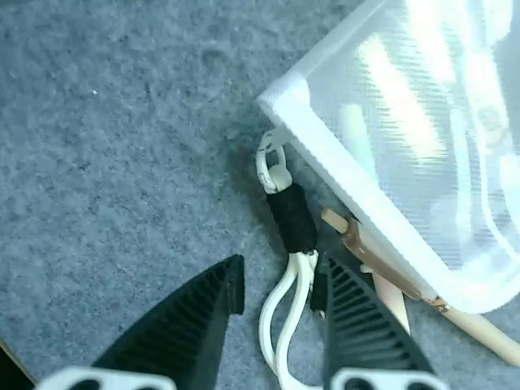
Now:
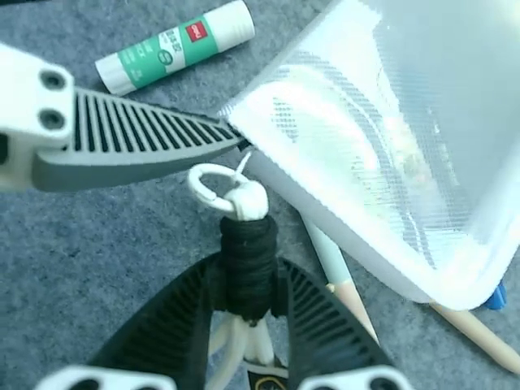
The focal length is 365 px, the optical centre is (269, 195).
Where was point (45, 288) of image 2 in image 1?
[50, 200]
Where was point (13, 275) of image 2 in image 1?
[16, 181]
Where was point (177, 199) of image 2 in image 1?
[204, 120]
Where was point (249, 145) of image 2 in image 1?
moved
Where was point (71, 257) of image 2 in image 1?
[81, 170]
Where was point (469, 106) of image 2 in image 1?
out of view
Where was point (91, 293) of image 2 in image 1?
[101, 212]
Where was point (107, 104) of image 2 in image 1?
moved
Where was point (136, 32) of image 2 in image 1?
out of view
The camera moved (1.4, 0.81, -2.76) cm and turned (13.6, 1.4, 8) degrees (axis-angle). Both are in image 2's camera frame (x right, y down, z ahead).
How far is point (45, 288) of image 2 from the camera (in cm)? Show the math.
Match in image 1: (50, 200)
Lens distortion: small
With the camera's turn undone = (50, 200) rotated by (-13.6, -1.4, -8) degrees = (37, 323)
Parallax in y = 323 - 288 = 35 px
Pixels from centre = 323 - 195 = 128 px
Depth = (focal length × move down - pixels from centre × move ahead) / parallax = (365 × 0.81 - 128 × (-2.76)) / 35 = (295.65 - (-353.28)) / 35 = 648.93 / 35 = 18.5 cm
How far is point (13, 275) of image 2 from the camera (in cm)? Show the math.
Match in image 1: (16, 181)
Lens distortion: small
With the camera's turn undone = (16, 181) rotated by (-13.6, -1.4, -8) degrees = (1, 307)
Parallax in y = 307 - 275 = 32 px
Pixels from centre = 307 - 195 = 112 px
Depth = (focal length × move down - pixels from centre × move ahead) / parallax = (365 × 0.81 - 112 × (-2.76)) / 32 = (295.65 - (-309.12)) / 32 = 604.77 / 32 = 18.9 cm
